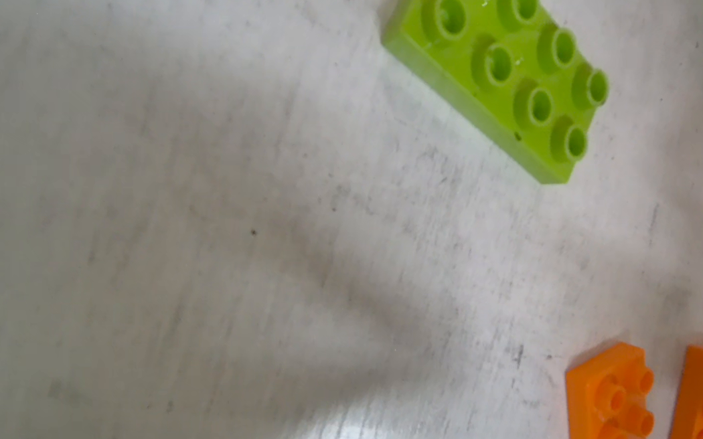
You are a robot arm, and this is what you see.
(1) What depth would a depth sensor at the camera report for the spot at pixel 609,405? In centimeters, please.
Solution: About 13.5 centimeters
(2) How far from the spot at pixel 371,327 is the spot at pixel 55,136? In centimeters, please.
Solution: About 7.1 centimeters
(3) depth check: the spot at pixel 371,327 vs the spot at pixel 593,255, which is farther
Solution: The spot at pixel 593,255
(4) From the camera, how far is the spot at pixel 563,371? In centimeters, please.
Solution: About 14.0 centimeters
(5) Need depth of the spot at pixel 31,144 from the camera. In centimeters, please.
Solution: About 8.4 centimeters
